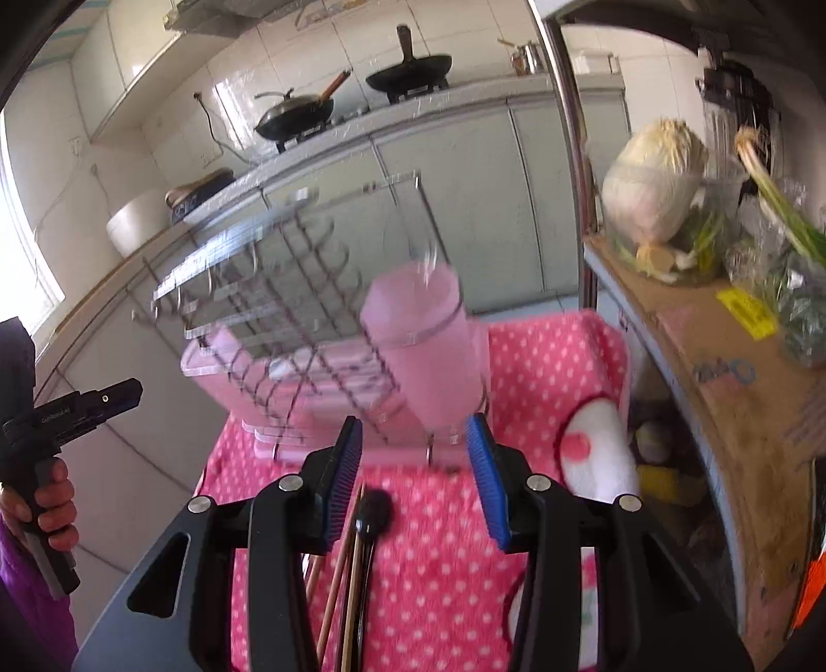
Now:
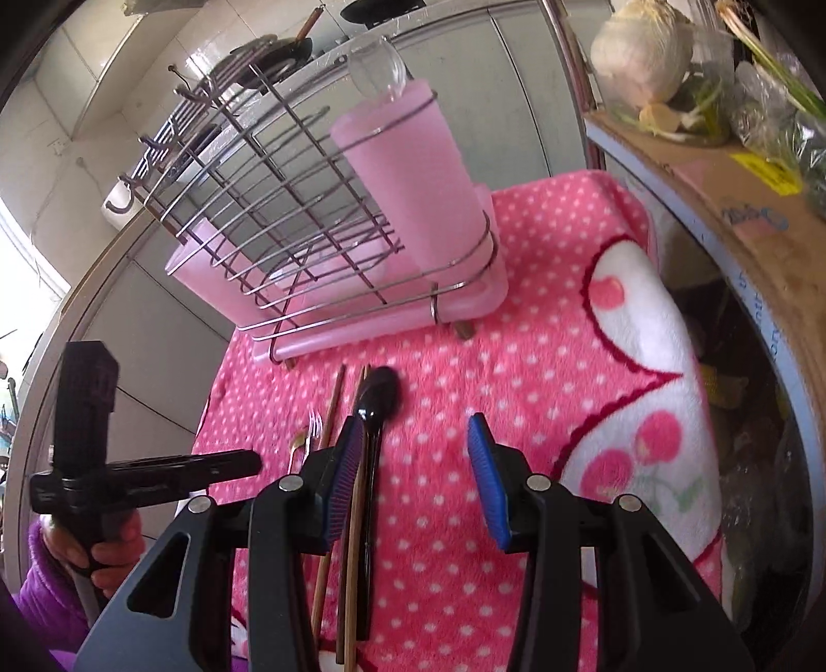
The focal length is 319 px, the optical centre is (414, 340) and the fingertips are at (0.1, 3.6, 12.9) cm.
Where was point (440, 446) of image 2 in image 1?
[424, 562]
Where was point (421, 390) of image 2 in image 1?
[410, 514]
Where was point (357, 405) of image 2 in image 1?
[355, 517]
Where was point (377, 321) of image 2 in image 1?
[377, 453]
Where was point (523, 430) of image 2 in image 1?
[491, 558]
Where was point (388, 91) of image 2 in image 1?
[418, 273]
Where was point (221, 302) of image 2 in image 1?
[231, 405]
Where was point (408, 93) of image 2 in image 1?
[439, 302]
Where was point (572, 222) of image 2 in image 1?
[557, 373]
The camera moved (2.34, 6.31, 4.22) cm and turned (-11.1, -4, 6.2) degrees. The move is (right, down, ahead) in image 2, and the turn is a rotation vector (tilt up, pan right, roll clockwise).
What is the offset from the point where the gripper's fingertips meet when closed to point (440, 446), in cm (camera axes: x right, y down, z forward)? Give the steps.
Match in image 1: (424, 562)
Lens distortion: too large to triangulate
Depth by eye ≈ 19.6 cm
Right of the camera ≈ 1.7 cm
Down from the camera ≈ 6.8 cm
Offset = (right, down, depth) - fingertips = (1.7, 6.8, 19.6) - (0.1, 3.6, 12.9) = (1.6, 3.2, 6.7) cm
If I closed now, would that point be between the fingertips? no
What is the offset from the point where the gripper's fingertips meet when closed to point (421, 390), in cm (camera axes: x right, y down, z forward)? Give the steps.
Match in image 1: (410, 514)
Lens distortion: too large to triangulate
Depth by eye ≈ 23.0 cm
Right of the camera = (x - centre x) * depth / focal length = (421 - 414) * 23.0 / 319 = 0.5 cm
Down from the camera = (y - centre y) * depth / focal length = (390 - 340) * 23.0 / 319 = 3.6 cm
Offset = (right, down, depth) - fingertips = (0.5, 3.6, 23.0) - (0.1, 3.6, 12.9) = (0.4, 0.0, 10.1) cm
If I closed now, would that point be between the fingertips? no
